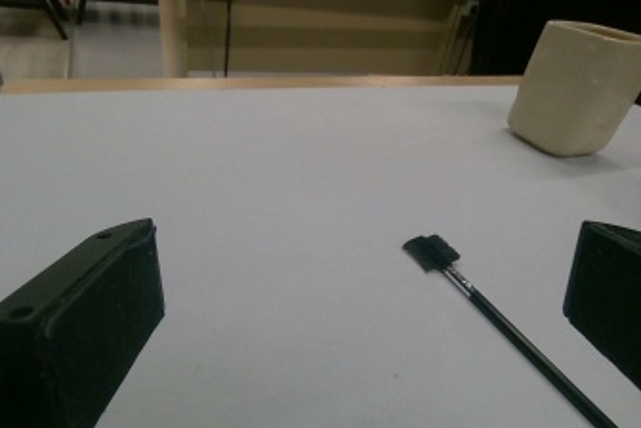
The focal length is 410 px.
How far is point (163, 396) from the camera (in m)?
0.16
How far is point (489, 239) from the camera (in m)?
0.27
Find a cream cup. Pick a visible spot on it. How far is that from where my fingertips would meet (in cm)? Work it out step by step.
Where the fingertips would meet: at (358, 253), depth: about 11.2 cm
Cream cup: at (584, 88), depth: about 35.6 cm
Ahead = object depth - fingertip depth = 35.6 - 11.2 = 24.4 cm
Right of the fingertips: about 22.1 cm
Down from the fingertips: about -12.8 cm
Distance = sqrt(ahead^2 + right^2 + down^2) = sqrt(24.4^2 + 22.1^2 + (-12.8)^2) = 35.3 cm
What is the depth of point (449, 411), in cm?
16.9
